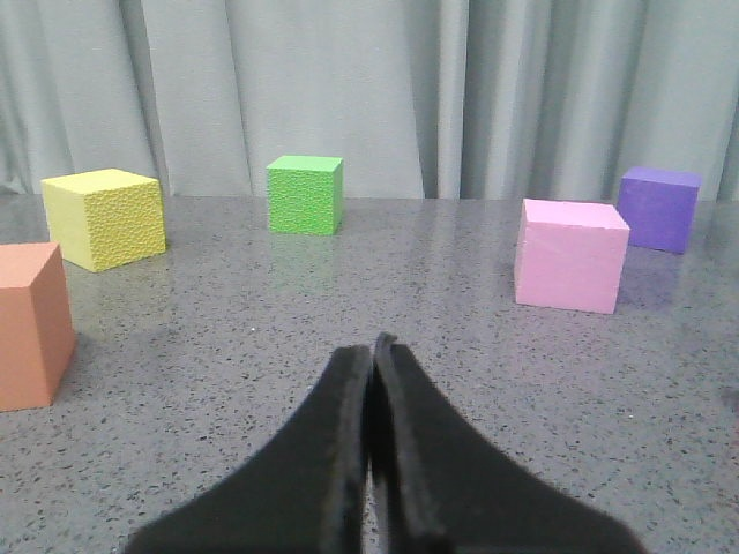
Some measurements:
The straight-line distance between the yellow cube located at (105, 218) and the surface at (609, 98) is 54 centimeters.
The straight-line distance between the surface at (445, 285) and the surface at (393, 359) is 30 centimeters.
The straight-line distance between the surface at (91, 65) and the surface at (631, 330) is 55 centimeters.
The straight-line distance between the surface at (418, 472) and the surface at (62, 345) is 28 centimeters.
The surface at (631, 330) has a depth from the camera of 35 centimeters.
